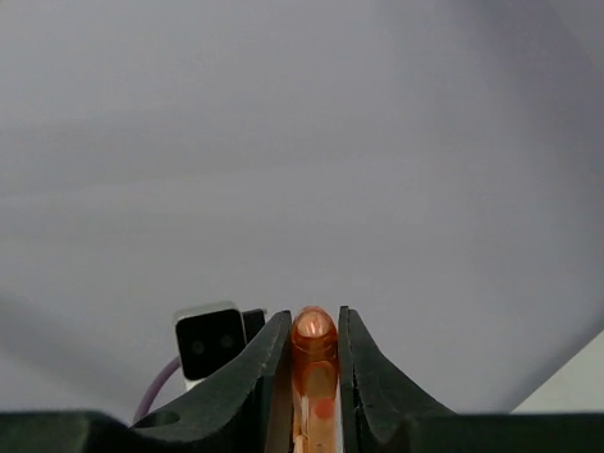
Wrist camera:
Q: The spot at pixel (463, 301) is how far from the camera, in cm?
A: It's roughly 74.6 cm from the lens.
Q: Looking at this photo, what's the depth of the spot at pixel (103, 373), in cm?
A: Roughly 72.4 cm from the viewpoint.
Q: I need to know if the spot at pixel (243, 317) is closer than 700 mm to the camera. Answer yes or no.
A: Yes
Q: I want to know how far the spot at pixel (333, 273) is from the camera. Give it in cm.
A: Somewhere near 73.1 cm.
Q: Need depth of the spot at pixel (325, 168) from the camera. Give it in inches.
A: 28.2 in from the camera.
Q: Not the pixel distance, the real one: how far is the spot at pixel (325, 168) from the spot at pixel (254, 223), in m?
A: Around 0.126 m.
